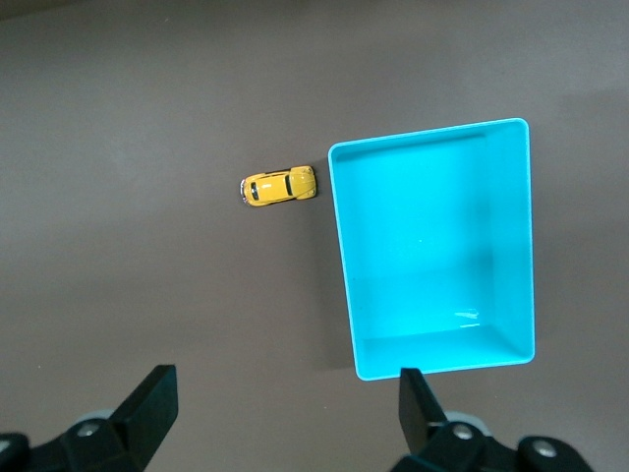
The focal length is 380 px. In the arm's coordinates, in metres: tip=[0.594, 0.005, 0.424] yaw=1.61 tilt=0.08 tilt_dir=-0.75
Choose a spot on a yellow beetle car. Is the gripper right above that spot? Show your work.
Yellow beetle car: pixel (265, 189)
Spot straight below the gripper: (322, 229)
Offset right in the image ≈ -0.078 m
Offset up in the image ≈ 0.063 m
Image right, in the arm's axes = (cos(yaw), sin(yaw)) = (cos(1.61), sin(1.61)) = (-0.039, 0.999)
Image up, in the arm's axes = (-sin(yaw), cos(yaw)) = (-0.999, -0.039)
Move = offset right × image right + offset up × image up = -0.078 × (-0.039, 0.999) + 0.063 × (-0.999, -0.039) = (-0.060, -0.080) m
New position = tip + move = (0.594, 0.005) + (-0.060, -0.080) = (0.534, -0.075) m
Distance to move = √((-0.060)² + (-0.080)²) = 0.100 m
Lined up (within 0.02 m)? 0.100 ≥ 0.02, so no
